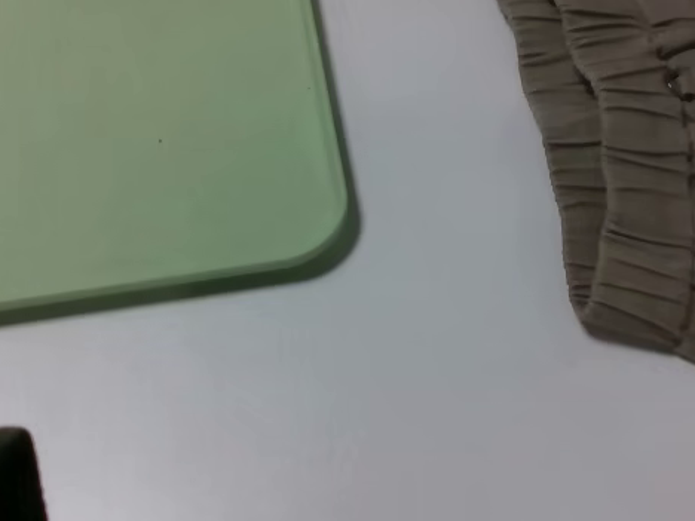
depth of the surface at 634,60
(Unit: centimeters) Depth: 43.5 cm.
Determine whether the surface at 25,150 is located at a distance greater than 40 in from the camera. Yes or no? no
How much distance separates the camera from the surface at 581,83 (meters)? 0.433 m, roughly.
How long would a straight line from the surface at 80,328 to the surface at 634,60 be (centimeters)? approx 28.8 cm
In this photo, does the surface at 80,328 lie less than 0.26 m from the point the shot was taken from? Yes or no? no
